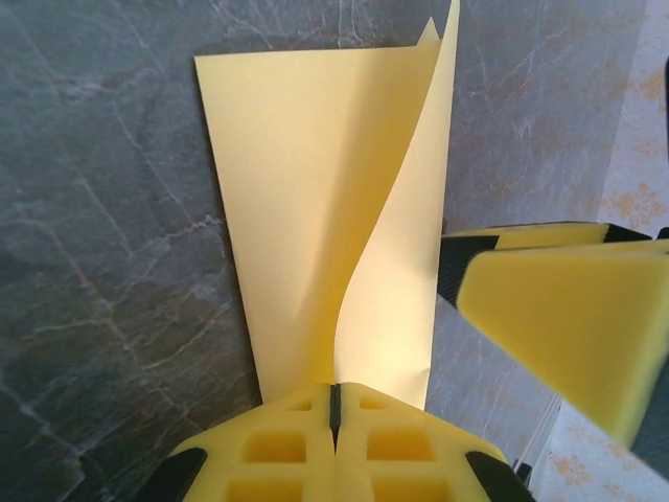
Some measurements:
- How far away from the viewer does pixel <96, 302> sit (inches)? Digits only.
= 2.4
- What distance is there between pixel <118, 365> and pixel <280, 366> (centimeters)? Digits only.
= 3.6
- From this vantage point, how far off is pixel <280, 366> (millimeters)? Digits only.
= 92
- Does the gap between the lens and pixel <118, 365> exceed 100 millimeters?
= No.
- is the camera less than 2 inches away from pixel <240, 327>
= No.
